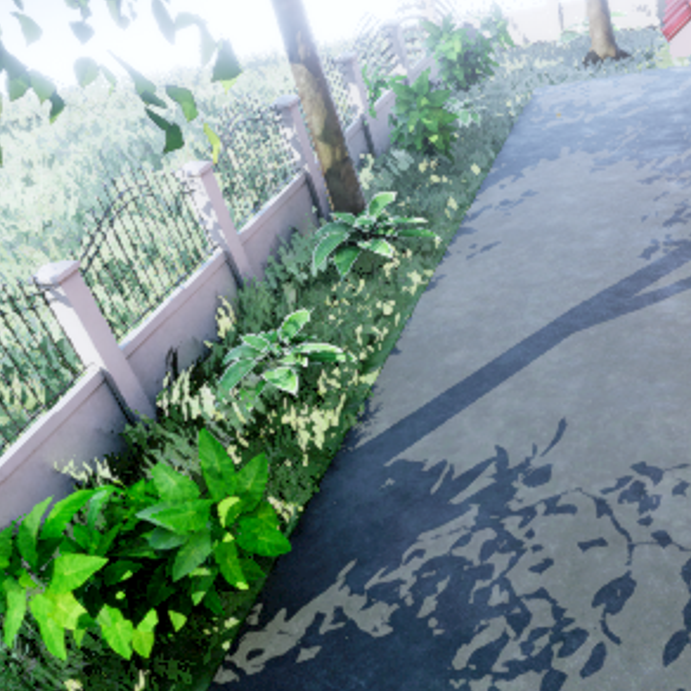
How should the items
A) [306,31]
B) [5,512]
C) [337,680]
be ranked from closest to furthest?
1. [337,680]
2. [5,512]
3. [306,31]

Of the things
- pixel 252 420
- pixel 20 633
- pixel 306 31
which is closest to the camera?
pixel 20 633

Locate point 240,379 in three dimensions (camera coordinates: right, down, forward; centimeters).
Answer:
(-129, 48, 1016)

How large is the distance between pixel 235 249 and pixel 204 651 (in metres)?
7.00

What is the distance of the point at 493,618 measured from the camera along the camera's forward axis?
21.2ft

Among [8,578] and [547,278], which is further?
[547,278]

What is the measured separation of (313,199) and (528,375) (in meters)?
7.33

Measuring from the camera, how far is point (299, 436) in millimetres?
9414

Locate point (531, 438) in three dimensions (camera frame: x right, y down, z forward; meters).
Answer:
(2.15, 1.08, 8.37)

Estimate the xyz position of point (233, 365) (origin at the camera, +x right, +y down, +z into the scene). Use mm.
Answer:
(-1425, 308, 10507)

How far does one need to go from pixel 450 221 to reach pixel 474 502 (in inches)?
295

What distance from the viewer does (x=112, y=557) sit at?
6487 millimetres

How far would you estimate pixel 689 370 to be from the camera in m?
8.56

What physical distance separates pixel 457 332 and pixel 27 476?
5.70m

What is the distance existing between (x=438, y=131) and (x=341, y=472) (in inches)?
362

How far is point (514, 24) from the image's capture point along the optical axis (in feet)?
81.1

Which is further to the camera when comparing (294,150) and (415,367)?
(294,150)

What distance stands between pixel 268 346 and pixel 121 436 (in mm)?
2208

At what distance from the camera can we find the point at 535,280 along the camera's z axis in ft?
37.8

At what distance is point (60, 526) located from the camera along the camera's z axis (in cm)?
618

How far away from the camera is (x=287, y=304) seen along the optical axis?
13.0 metres

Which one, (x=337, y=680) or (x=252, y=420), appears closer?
(x=337, y=680)

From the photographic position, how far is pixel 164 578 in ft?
21.5
